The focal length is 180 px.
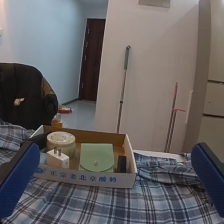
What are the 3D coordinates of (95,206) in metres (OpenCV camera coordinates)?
(-0.028, 0.163, 0.279)

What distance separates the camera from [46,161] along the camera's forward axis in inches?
14.10

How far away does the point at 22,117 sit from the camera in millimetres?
1446

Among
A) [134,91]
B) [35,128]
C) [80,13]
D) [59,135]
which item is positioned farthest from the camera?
[80,13]

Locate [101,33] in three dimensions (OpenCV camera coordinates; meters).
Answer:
(-0.286, -1.975, 4.289)

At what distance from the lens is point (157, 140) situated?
180.6 cm

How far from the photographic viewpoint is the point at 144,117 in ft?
5.87

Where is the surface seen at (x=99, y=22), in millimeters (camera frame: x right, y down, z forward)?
(-337, -2284, 4243)

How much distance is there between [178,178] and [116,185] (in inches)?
5.31

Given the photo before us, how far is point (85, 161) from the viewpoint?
14.31 inches

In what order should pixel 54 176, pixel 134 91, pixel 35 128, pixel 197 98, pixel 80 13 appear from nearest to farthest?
1. pixel 54 176
2. pixel 197 98
3. pixel 35 128
4. pixel 134 91
5. pixel 80 13

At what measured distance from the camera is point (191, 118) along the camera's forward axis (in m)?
1.55

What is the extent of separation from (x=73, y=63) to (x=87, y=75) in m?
0.61

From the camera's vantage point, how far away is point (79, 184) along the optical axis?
0.33 metres

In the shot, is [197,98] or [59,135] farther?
[197,98]

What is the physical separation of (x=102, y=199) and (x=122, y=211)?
0.154 feet

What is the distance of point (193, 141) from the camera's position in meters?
1.36

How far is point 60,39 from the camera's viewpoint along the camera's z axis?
10.817 feet

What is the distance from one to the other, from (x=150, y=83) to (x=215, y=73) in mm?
698

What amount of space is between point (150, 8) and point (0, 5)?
5.750 feet

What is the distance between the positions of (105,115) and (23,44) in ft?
5.20

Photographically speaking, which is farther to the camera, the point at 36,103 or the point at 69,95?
the point at 69,95

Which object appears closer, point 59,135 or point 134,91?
point 59,135
